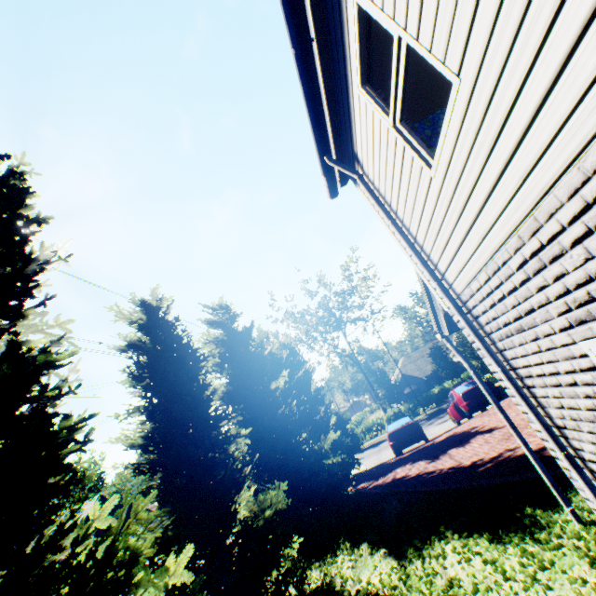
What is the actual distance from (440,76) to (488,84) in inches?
151

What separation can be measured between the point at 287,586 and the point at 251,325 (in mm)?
9475

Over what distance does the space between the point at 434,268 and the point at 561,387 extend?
1962 mm

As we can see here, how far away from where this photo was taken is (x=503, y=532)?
5.07m

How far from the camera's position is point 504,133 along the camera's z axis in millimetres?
1998

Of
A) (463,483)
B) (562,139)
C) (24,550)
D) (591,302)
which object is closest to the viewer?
(562,139)

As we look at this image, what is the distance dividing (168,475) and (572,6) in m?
9.57

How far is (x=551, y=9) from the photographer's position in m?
1.40

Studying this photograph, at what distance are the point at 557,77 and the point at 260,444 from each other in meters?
12.4

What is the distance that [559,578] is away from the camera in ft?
12.6

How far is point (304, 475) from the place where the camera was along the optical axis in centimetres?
1109

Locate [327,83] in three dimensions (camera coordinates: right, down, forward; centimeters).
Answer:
(41, -298, 414)

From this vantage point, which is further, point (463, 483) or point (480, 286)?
point (463, 483)

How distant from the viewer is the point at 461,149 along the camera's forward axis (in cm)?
246

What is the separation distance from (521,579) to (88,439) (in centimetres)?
646

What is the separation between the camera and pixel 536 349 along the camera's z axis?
292 centimetres

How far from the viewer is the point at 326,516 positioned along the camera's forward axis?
10102mm

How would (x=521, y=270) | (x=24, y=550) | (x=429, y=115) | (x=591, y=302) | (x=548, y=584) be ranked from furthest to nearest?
1. (x=429, y=115)
2. (x=548, y=584)
3. (x=24, y=550)
4. (x=521, y=270)
5. (x=591, y=302)

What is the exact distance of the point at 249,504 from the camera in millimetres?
10594

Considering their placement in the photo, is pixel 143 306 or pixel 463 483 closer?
pixel 463 483

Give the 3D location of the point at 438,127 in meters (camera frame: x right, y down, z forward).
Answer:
(2.54, -3.10, 5.40)

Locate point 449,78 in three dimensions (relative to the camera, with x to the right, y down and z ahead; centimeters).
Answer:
(111, -160, 218)

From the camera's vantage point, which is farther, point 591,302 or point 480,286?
point 480,286
